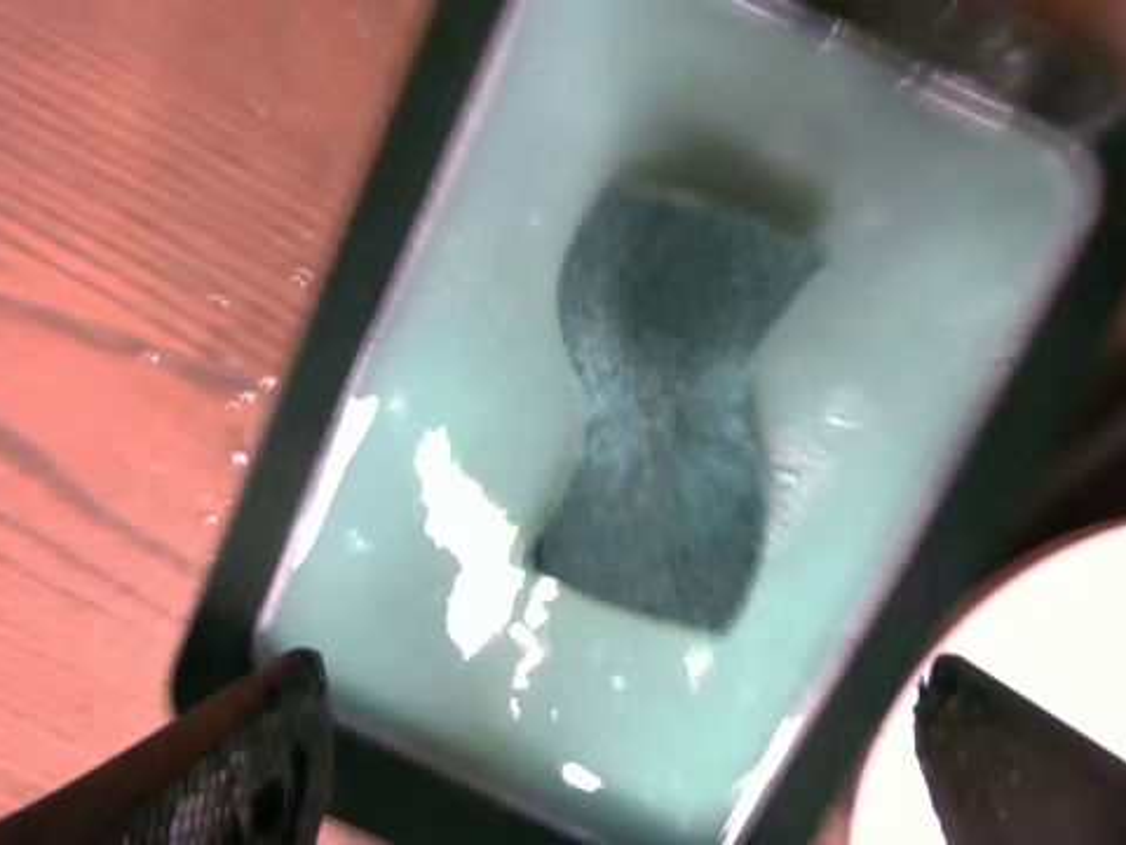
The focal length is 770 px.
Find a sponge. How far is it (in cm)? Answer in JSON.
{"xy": [683, 273], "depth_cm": 21.1}
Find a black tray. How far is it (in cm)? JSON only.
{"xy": [397, 799], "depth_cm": 24.7}
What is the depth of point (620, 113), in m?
0.22
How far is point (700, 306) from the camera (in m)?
0.21
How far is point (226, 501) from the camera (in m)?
0.25
